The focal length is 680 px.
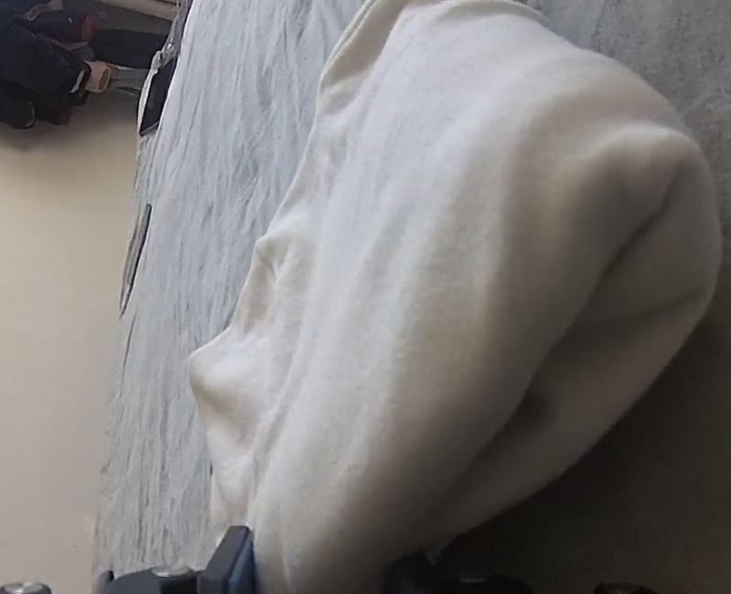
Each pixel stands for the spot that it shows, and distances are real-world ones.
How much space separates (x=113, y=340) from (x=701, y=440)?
2.043m

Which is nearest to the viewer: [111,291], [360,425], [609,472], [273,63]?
[360,425]

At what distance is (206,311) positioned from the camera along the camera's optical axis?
50.0 cm

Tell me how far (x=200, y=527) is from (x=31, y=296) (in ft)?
5.855

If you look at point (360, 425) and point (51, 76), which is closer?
point (360, 425)

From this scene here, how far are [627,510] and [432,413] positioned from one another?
60 millimetres

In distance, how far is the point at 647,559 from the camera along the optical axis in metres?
0.115

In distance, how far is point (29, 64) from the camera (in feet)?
6.981

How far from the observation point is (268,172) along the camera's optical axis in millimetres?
433

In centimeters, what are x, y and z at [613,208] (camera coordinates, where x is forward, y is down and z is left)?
(7.8, -1.1, -3.0)

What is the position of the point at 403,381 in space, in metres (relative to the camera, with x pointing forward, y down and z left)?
(0.096, 0.012, -0.005)

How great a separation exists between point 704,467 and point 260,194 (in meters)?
0.371

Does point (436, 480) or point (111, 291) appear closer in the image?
point (436, 480)

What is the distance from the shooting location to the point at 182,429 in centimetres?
53.5

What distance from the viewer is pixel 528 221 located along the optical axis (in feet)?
0.271

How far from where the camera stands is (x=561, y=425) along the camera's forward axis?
3.63 inches

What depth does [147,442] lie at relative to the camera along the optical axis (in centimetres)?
70.0

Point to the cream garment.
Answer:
(489, 251)
